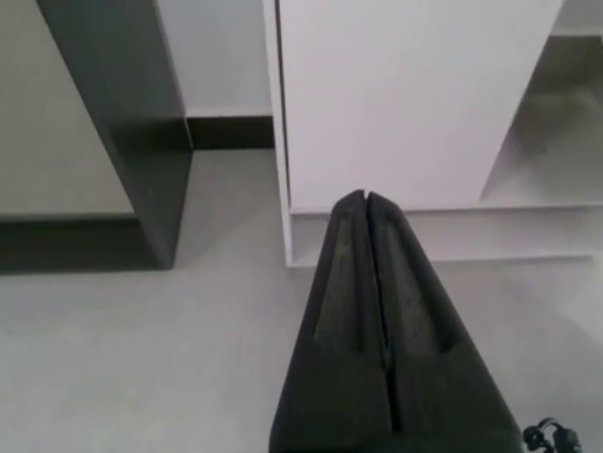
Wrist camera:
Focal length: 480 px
Is it the case that the surface at column 52, row 28 lies farther from the camera than the surface at column 260, row 260?

No.

Along the viewing direction, how far away is the surface at column 252, row 325? Answer in cm. Leave out the unit.

62.3

Let me know the depth of the surface at column 15, row 402. Answer in cm. Leave out the unit.

57.5

How far from the camera would you say the surface at column 65, row 266 is? Answer in cm. Leave out the unit.

65.6

What depth does the camera see the surface at column 247, row 382 at? Answer in cm. Leave out the unit.

58.1

